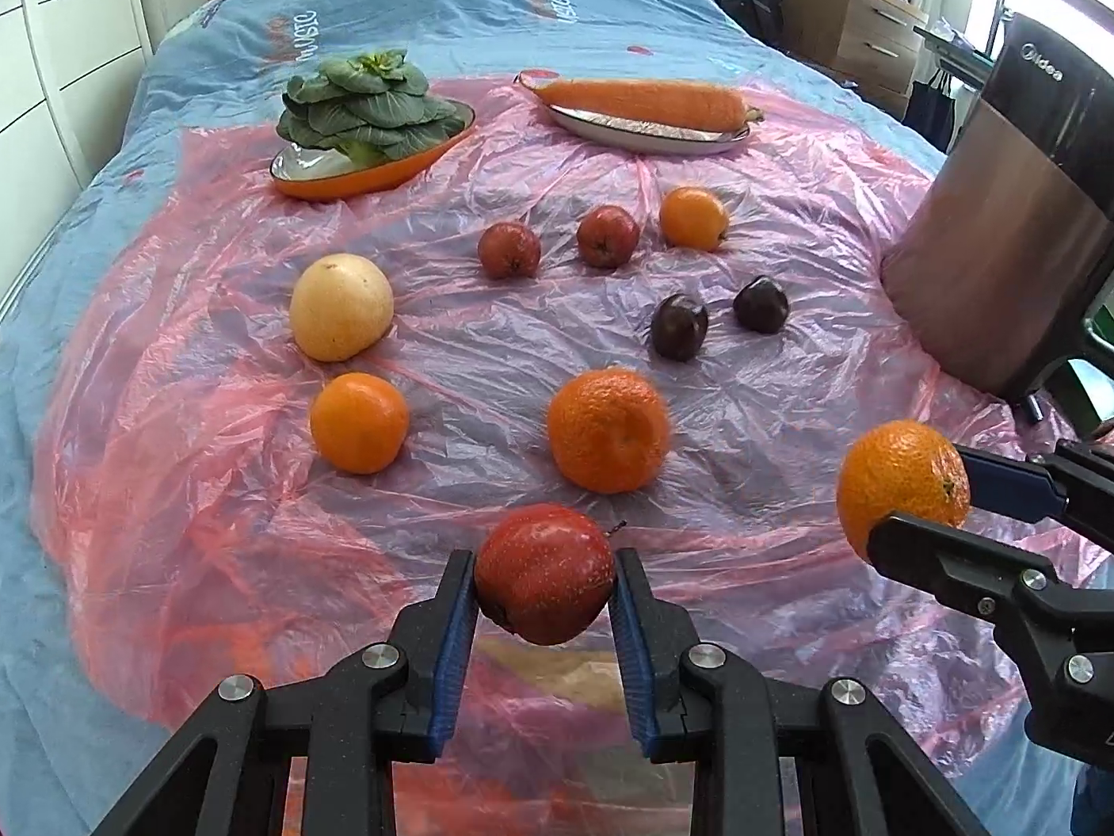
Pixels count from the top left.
Towing the red apple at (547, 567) and the pale yellow fruit at (340, 303) away from the lens together, is the pale yellow fruit at (340, 303) the trailing one?
no
To move the view from the pale yellow fruit at (340, 303) over to the red apple, should the frame pan right or left?
right
When the pale yellow fruit at (340, 303) is dragged toward the photo's centre, which side of it leads, right or left?
right
